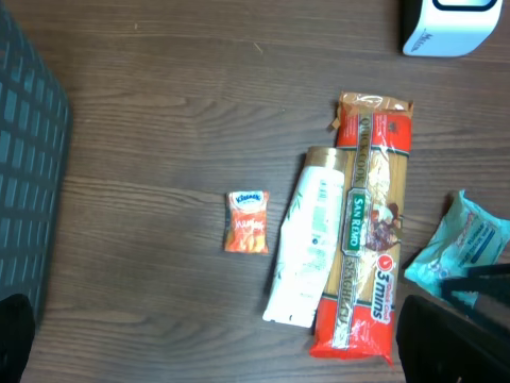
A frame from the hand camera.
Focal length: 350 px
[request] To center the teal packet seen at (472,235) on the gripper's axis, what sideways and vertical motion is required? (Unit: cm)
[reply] right by 30.2 cm; down by 14.5 cm
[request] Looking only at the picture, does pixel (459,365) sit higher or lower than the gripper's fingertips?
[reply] lower
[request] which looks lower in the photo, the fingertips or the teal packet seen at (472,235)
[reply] the fingertips
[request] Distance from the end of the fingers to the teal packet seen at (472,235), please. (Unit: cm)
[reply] approx. 42.5 cm
